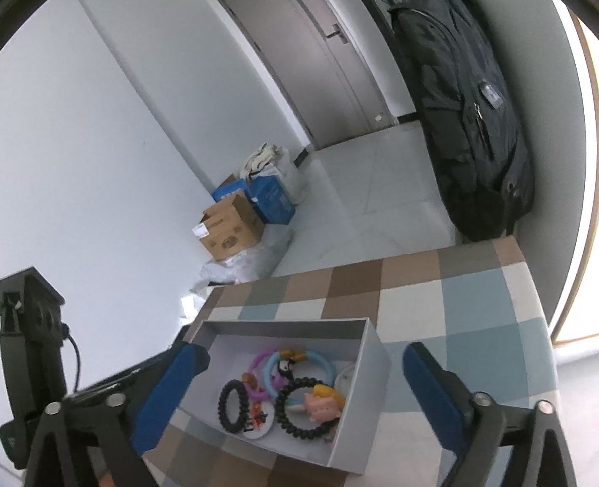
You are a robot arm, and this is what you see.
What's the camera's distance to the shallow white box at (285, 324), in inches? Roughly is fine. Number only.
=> 8
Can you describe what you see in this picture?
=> An open box of hair ties and small trinkets sits on a checked tablecloth between gripper fingers, with a dark backpack, some boxes and bags, and a closed door in the background.
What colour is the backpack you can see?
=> The backpack is black.
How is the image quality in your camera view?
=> Fairly clear but slightly soft and grainy
